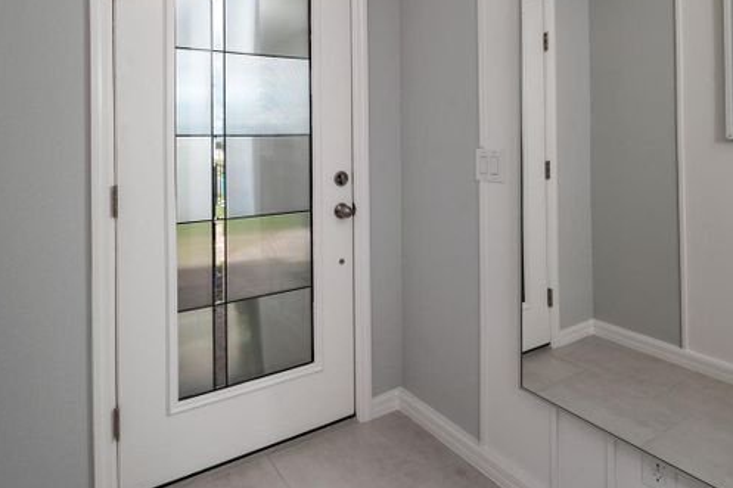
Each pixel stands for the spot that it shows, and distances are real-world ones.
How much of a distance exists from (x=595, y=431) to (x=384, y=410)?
0.99 m

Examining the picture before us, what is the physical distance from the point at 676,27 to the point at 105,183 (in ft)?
5.86

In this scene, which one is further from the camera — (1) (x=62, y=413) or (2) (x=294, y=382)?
(2) (x=294, y=382)

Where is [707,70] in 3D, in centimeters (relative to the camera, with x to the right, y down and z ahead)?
(86, -45, 116)

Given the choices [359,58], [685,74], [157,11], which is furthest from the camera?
[359,58]

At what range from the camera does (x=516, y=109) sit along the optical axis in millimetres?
1636

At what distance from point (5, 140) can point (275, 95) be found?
0.94 metres

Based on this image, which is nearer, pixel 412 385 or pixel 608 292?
pixel 608 292

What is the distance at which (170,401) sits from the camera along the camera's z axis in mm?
1720

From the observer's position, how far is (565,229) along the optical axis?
5.21ft

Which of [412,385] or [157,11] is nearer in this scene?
[157,11]

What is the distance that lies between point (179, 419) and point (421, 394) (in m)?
1.08

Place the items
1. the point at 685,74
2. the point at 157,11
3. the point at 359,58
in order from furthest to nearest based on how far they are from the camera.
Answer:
the point at 359,58 → the point at 157,11 → the point at 685,74

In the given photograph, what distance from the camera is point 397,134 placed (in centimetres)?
220

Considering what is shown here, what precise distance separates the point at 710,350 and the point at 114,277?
5.90ft

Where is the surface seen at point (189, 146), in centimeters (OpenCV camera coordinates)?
(-68, -38, 164)

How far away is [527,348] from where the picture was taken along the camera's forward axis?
172 cm

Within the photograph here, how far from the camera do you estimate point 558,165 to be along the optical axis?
1.55 meters

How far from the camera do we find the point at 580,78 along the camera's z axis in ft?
4.79

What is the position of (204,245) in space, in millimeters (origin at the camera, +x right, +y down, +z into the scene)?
(-643, -8, 1743)

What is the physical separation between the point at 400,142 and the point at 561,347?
3.72 ft

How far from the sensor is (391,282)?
228cm

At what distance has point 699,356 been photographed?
1302 millimetres
